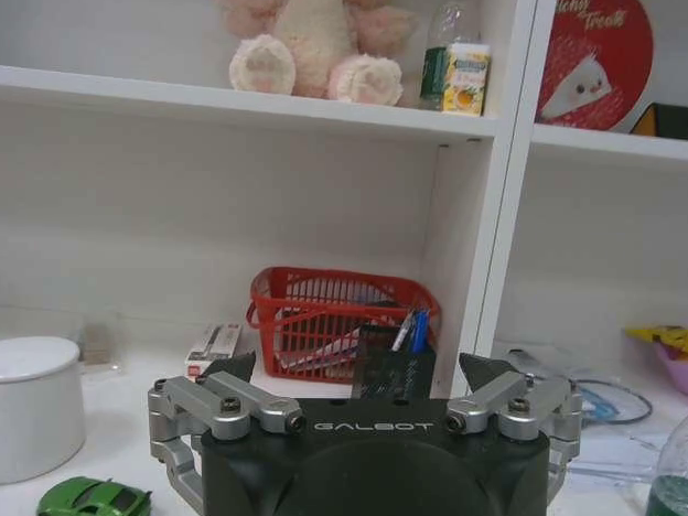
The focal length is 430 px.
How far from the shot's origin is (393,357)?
1.424 ft

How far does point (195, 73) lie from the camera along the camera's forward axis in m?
0.646

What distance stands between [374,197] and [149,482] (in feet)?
1.599

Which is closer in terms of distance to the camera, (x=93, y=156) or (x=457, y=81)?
(x=457, y=81)

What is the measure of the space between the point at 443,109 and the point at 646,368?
60.3 centimetres

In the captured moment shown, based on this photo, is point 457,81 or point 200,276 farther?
point 200,276

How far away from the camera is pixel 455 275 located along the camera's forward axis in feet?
1.739

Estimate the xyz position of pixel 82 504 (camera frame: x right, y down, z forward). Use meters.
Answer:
(-0.195, 0.184, 0.314)

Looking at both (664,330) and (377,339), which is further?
(664,330)

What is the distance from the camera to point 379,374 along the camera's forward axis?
437mm

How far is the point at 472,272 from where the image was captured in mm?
475

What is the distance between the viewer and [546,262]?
72.7 cm

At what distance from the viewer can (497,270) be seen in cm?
47.4

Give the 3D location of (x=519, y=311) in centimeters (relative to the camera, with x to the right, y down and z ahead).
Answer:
(30.3, 9.2, 74.5)

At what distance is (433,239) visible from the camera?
2.133ft

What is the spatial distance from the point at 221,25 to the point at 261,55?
0.836 ft

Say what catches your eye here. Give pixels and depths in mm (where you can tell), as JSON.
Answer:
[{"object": "green toy car", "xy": [95, 500], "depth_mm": 313}, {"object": "desk", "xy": [153, 465]}, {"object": "red basket", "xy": [340, 321], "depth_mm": 544}]

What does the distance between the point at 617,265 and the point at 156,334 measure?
0.768 meters
